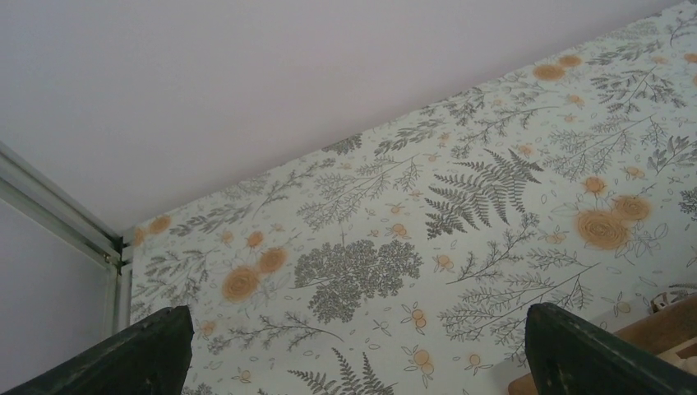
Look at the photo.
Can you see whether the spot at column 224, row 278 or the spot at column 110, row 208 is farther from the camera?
the spot at column 110, row 208
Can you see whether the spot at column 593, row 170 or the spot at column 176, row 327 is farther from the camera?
the spot at column 593, row 170
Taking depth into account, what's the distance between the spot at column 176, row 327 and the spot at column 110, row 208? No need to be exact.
45 cm
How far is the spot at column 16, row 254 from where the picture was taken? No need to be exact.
35 cm
